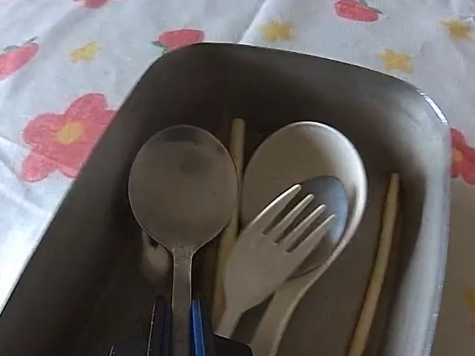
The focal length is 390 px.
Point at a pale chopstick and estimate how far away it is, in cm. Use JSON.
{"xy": [380, 271], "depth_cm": 14.3}
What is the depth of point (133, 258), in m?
0.17
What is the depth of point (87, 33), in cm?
28.0
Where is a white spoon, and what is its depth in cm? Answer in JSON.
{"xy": [310, 154], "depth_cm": 14.7}
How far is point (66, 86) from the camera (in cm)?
24.8
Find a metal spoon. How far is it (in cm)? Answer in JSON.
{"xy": [183, 186], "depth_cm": 14.5}
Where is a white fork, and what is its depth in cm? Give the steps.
Pixel: (272, 243)
Edge pixels: (236, 240), (285, 282)
Span in pixels = √((285 − 236)² + (282 − 240)²) = 65 px
Physical span ≈ 2.4 cm
Distance = focal length × physical span ÷ span in pixels = 390 × 2.4 ÷ 65 = 14.4 cm
